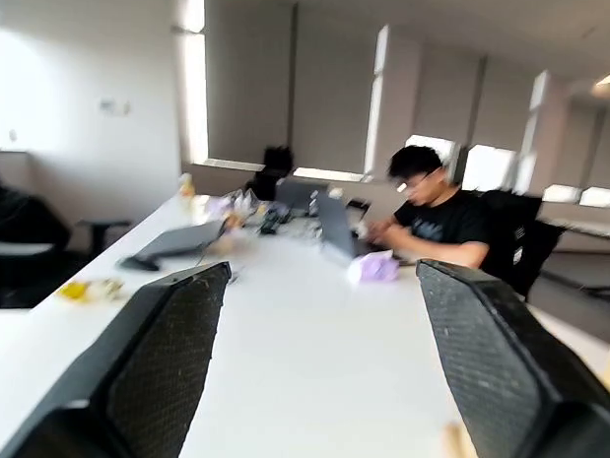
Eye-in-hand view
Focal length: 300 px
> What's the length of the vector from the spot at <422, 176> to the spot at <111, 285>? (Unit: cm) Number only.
110.7
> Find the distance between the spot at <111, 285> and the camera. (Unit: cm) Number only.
60.0
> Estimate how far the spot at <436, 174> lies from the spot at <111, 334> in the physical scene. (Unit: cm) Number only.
133.6
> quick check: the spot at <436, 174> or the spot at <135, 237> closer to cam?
spot at <135, 237>
